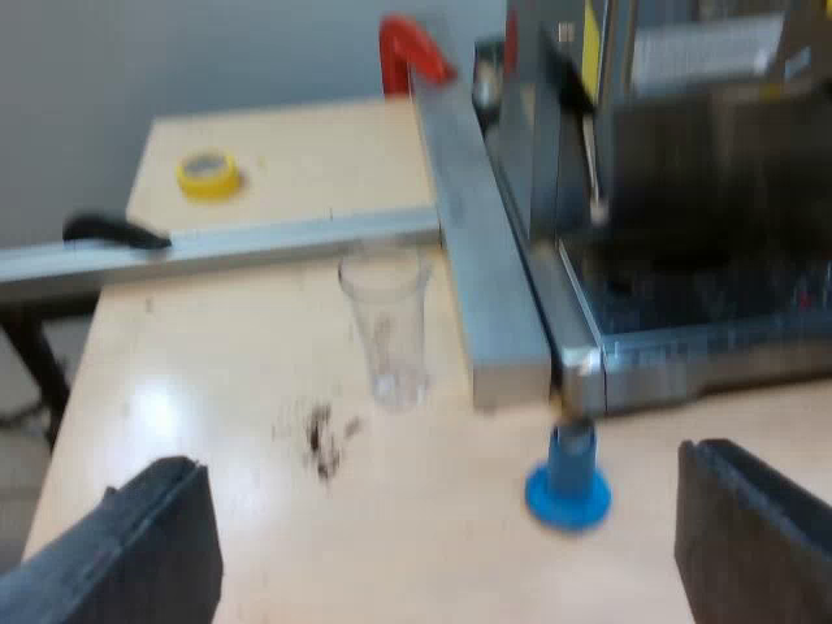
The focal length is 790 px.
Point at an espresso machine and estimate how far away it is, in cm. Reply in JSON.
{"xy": [659, 143], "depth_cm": 52.3}
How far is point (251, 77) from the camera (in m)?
0.993
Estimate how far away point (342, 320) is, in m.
0.597
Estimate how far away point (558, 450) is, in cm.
43.7
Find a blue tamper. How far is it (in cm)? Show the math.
Pixel: (567, 493)
Edge pixels: (552, 433), (577, 531)
Apparent size = sqrt((577 - 552)**2 + (531 - 433)**2) = 101 px
Real size ~ 5.9 cm
Distance = focal length * real size / apparent size = 790 * 5.9 / 101 = 46.1 cm
